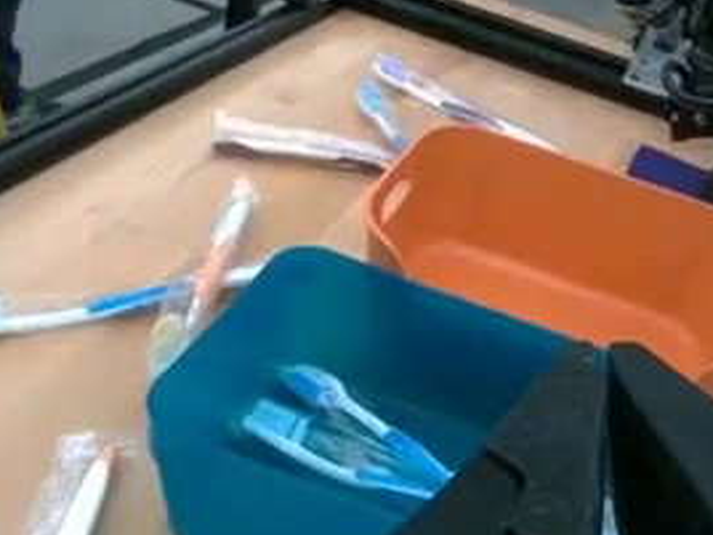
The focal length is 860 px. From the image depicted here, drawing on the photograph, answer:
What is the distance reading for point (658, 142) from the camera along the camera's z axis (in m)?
0.713

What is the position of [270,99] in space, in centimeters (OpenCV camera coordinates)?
(-6.1, -12.5, 65.5)

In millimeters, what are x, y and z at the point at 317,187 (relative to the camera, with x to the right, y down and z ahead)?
(-22, -52, 568)

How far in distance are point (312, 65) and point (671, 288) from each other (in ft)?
1.199

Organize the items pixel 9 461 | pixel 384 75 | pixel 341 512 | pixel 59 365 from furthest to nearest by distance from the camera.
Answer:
pixel 384 75 → pixel 59 365 → pixel 9 461 → pixel 341 512

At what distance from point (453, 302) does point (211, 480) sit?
0.129m

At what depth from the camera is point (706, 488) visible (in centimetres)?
6.5

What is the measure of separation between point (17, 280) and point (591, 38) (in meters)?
0.658

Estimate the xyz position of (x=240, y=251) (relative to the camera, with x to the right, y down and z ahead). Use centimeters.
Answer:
(-6.2, -0.9, 50.0)

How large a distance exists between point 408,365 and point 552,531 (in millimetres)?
347

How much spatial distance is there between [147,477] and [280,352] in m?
0.076

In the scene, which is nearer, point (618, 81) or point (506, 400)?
point (506, 400)

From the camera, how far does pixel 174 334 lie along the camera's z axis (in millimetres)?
388

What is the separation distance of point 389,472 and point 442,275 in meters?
0.177

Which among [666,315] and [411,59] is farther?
[411,59]

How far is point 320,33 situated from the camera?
0.783m

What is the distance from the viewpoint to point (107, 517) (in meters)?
0.352

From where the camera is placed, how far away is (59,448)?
375 mm

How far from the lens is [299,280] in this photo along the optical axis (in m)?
0.402

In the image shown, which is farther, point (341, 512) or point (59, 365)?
point (59, 365)

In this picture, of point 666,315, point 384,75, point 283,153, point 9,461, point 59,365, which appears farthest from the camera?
point 384,75

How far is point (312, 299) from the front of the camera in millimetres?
406

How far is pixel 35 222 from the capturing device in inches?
19.45
